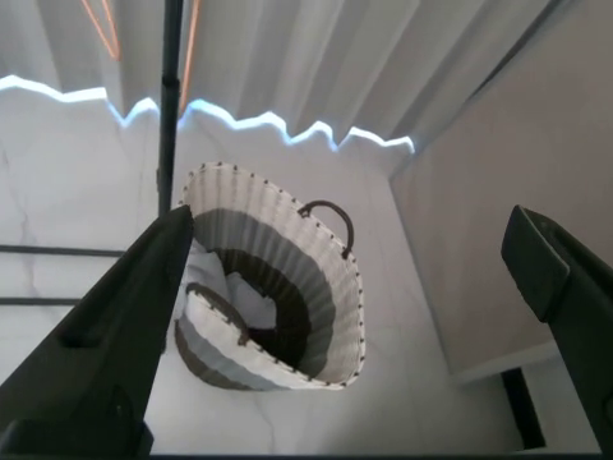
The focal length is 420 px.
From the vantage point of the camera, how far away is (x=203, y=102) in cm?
148.4

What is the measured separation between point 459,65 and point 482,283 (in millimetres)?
770

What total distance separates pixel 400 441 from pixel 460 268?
1.820 ft

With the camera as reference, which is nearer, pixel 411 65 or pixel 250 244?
pixel 250 244

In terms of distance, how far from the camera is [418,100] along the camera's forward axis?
5.119ft

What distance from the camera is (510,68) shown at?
4.003 ft

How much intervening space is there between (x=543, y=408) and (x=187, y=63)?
1.51 metres

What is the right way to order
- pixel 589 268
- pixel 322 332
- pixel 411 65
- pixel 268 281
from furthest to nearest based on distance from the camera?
1. pixel 411 65
2. pixel 268 281
3. pixel 322 332
4. pixel 589 268

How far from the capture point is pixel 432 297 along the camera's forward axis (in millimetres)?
1431

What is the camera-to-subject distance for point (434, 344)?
1378mm

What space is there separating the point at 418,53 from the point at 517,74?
0.33 metres

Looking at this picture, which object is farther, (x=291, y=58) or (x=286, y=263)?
(x=291, y=58)

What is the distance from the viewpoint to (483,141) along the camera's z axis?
1286 mm

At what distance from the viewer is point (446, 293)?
1.38m

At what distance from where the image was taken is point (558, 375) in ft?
3.87

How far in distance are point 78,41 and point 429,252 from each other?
4.247 feet

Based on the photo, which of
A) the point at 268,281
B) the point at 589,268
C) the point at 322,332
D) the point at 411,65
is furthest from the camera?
the point at 411,65

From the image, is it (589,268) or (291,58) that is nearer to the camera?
(589,268)

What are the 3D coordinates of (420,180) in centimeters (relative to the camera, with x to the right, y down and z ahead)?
(42.5, -18.4, 153.4)

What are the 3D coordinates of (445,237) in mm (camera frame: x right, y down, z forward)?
(473, 24, 1403)

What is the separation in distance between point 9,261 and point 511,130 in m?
1.42

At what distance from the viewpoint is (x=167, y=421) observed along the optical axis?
103.0 cm

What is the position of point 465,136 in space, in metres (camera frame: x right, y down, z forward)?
(0.528, -0.312, 1.358)
